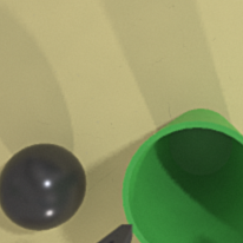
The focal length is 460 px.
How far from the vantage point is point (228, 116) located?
1.049 feet

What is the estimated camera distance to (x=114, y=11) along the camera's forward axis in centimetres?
32.2

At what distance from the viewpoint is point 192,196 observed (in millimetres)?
293

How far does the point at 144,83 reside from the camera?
1.073 ft

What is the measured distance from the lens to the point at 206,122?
211 millimetres

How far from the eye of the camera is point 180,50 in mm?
318
